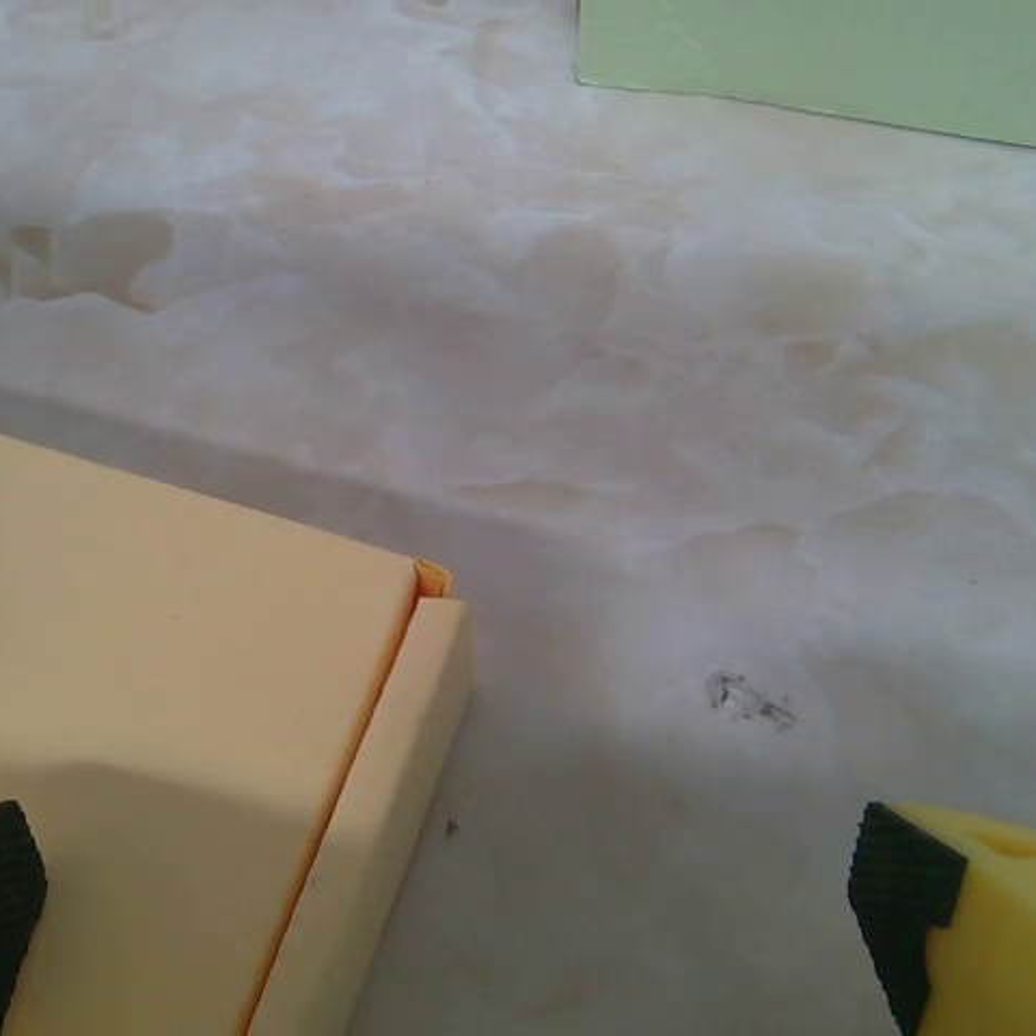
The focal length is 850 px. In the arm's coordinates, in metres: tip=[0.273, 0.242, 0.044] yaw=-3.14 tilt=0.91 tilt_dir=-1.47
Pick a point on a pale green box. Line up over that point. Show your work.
Pale green box: pixel (1034, 74)
Spot straight below the gripper: (477, 871)
Offset right in the image: about 0.112 m
Offset up in the image: about 0.140 m
Image right, in the arm's axes = (cos(yaw), sin(yaw)) = (cos(-3.14), sin(-3.14)) = (-1.000, -0.002)
Image up, in the arm's axes = (-sin(yaw), cos(yaw)) = (0.002, -1.000)
Move = offset right * image right + offset up * image up = 0.112 * (-1.000, -0.002) + 0.140 * (0.002, -1.000) = (-0.112, -0.140) m
New position = tip + move = (0.273, 0.242) + (-0.112, -0.140) = (0.161, 0.102) m
Distance to move = sqrt((-0.112)^2 + (-0.140)^2) = 0.179 m
Lined up already (within 0.02 m)? 0.179 >= 0.02, so no
